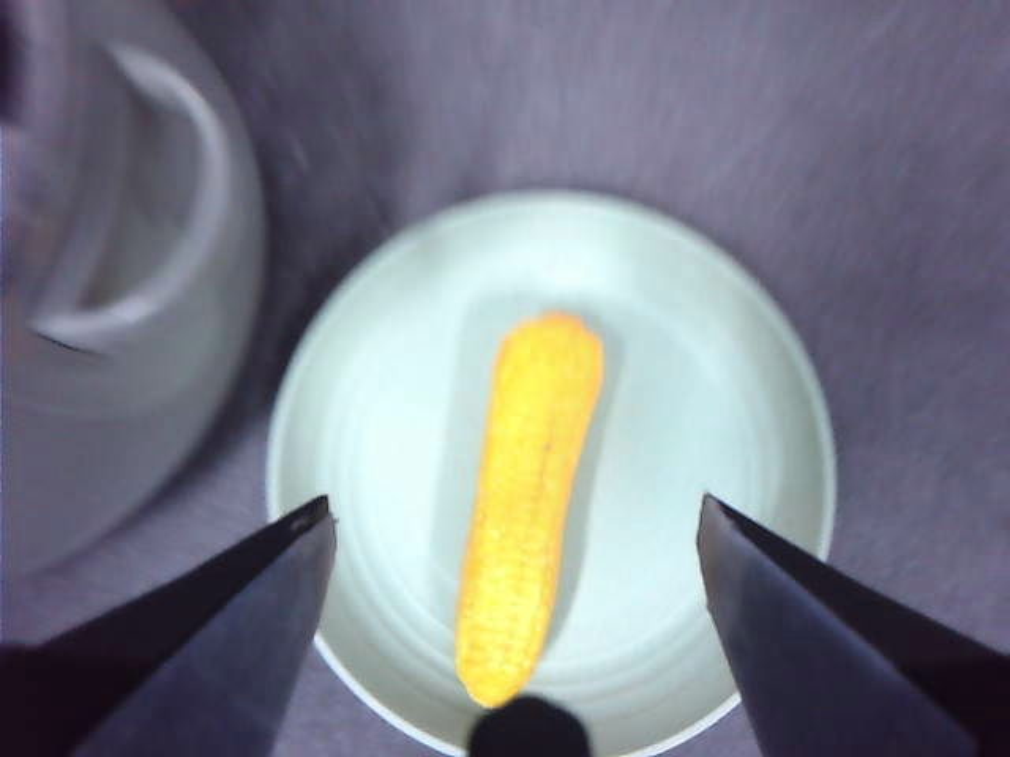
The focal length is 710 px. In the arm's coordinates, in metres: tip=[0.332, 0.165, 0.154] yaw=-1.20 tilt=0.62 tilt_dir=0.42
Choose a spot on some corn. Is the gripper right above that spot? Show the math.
Corn: pixel (529, 499)
Where the gripper would land: (526, 530)
Error right in the picture ≈ 0.001 m
Error up in the picture ≈ 0.010 m
Picture right, in the arm's axes = (cos(yaw), sin(yaw)) = (cos(-1.20), sin(-1.20)) = (0.362, -0.932)
Picture up, in the arm's axes = (-sin(yaw), cos(yaw)) = (0.932, 0.362)
Move = error right × picture right + error up × picture up = 0.001 × (0.362, -0.932) + 0.010 × (0.932, 0.362) = (0.010, 0.003) m
New position = tip + move = (0.332, 0.165) + (0.010, 0.003) = (0.342, 0.168) m
Distance to move = √(0.010² + 0.003²) = 0.010 m
Lined up (within 0.02 m)? 0.010 < 0.02, so yes
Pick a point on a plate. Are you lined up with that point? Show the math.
Plate: pixel (712, 393)
Where the gripper would land: (526, 530)
Error right in the picture ≈ 0.071 m
Error up in the picture ≈ 0.054 m
Picture right, in the arm's axes = (cos(yaw), sin(yaw)) = (cos(-1.20), sin(-1.20)) = (0.362, -0.932)
Picture up, in the arm's axes = (-sin(yaw), cos(yaw)) = (0.932, 0.362)
Move = error right × picture right + error up × picture up = 0.071 × (0.362, -0.932) + 0.054 × (0.932, 0.362) = (0.076, -0.047) m
New position = tip + move = (0.332, 0.165) + (0.076, -0.047) = (0.408, 0.118) m
Distance to move = √(0.076² + (-0.047)²) = 0.089 m
Lined up (within 0.02 m)? 0.089 ≥ 0.02, so no
